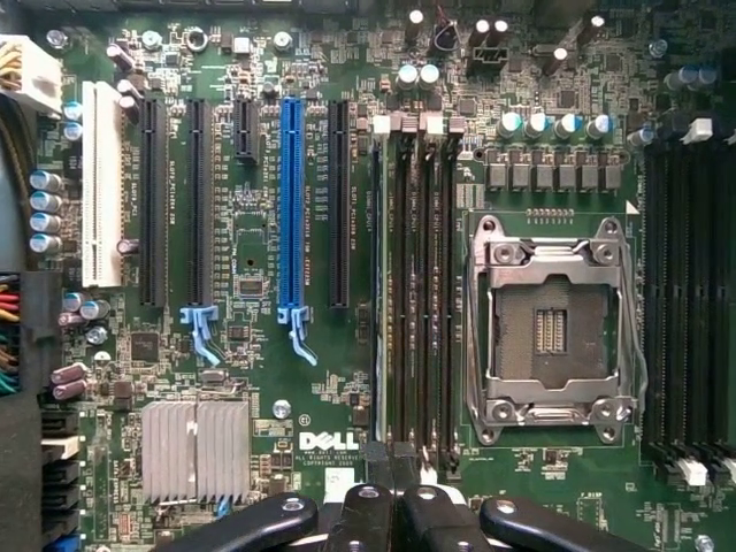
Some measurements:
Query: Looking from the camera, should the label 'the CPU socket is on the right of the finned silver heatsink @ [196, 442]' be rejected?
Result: no
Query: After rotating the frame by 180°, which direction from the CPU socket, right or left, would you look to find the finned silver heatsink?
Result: right
